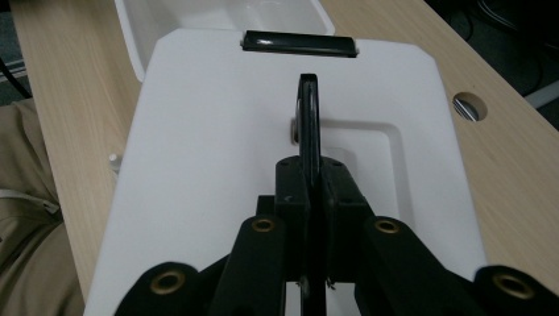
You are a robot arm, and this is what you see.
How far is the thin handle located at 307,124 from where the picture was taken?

Roughly 4.0 inches.

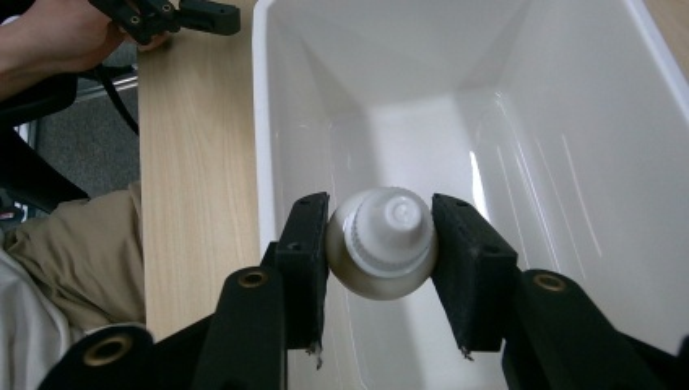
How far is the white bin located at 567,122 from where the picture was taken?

Roughly 8.7 inches.

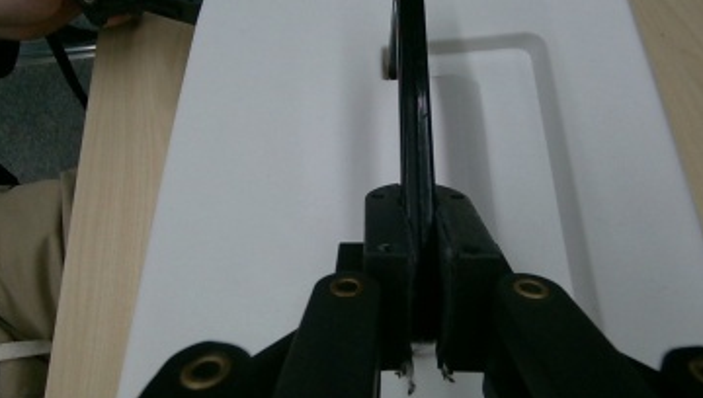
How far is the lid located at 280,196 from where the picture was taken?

Roughly 6.5 inches.

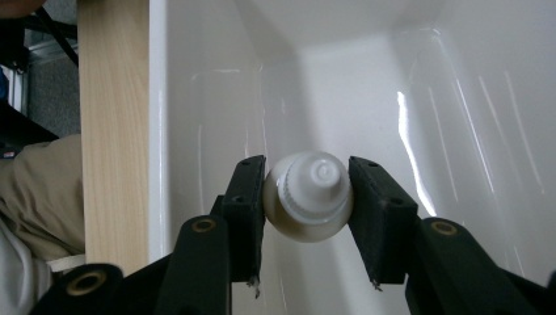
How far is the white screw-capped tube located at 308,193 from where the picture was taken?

Roughly 3.3 inches.

